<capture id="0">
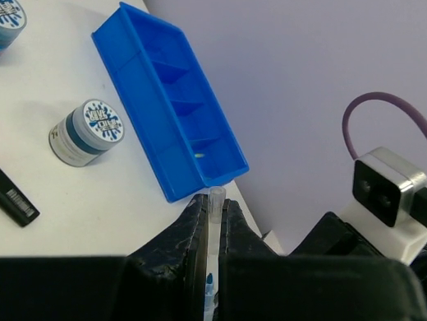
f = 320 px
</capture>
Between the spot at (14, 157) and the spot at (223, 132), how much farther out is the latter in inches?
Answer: 12.6
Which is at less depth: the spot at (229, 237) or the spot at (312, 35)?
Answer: spot at (229, 237)
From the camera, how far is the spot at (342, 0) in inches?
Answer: 26.5
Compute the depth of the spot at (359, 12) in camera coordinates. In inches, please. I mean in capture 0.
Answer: 26.1
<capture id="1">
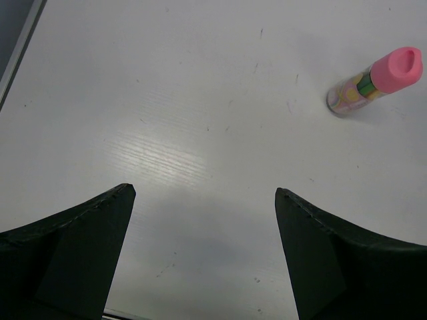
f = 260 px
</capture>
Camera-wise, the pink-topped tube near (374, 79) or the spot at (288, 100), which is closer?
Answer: pink-topped tube near (374, 79)
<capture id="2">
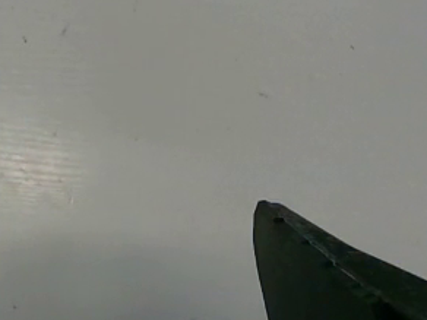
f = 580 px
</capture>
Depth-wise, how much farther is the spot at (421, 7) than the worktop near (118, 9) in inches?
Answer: 2.5
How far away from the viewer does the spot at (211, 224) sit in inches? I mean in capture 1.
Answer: 14.0
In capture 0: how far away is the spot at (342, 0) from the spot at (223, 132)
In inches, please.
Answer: 14.8
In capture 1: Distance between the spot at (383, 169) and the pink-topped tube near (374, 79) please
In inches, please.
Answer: 6.4
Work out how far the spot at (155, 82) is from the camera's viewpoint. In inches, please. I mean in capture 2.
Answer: 15.2
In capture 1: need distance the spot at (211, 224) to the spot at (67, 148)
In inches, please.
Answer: 8.5
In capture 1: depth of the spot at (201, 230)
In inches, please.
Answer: 13.9
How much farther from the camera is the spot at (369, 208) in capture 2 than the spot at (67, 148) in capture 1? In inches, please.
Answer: 3.2
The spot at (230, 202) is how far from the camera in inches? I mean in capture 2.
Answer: 15.5
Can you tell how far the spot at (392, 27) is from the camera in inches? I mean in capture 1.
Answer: 16.6
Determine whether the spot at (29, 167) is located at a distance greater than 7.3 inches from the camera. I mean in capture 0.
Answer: yes
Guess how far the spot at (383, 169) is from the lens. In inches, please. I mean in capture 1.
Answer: 15.6
